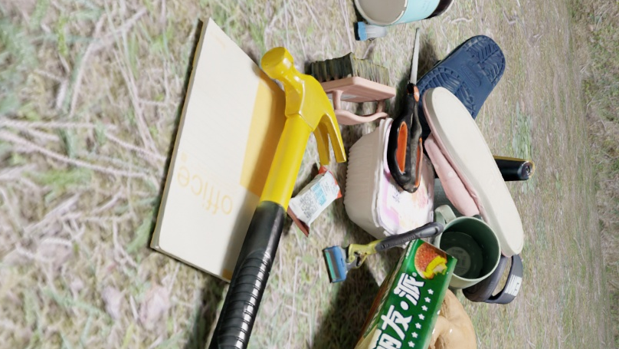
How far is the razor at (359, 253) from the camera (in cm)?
79.9
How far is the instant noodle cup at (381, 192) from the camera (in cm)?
87.6
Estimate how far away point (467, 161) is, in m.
0.932
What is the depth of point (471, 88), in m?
1.012
